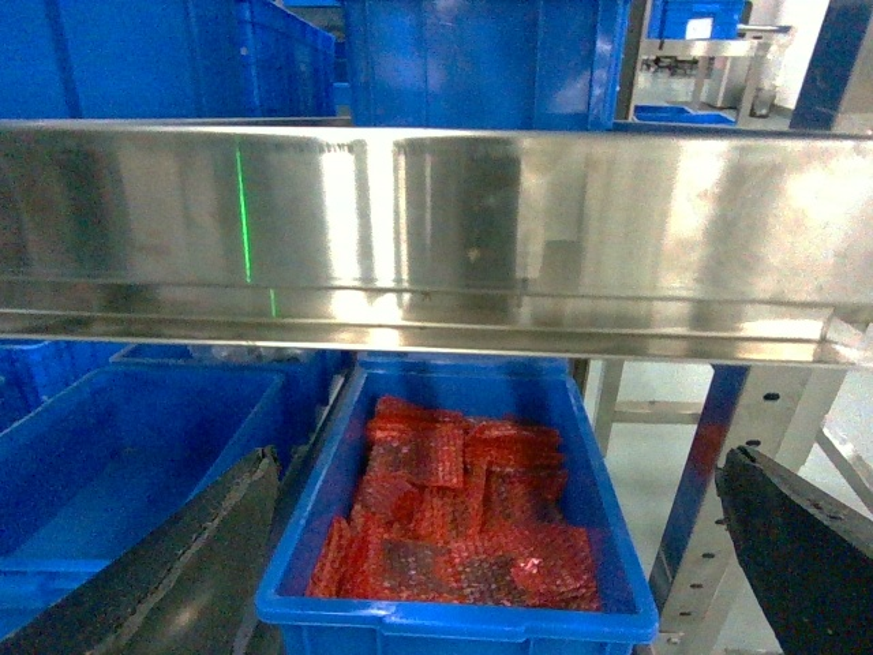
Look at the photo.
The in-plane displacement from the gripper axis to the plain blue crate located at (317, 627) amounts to 4.8 inches left and 14.9 inches down.
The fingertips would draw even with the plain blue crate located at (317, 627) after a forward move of 8.0 inches.
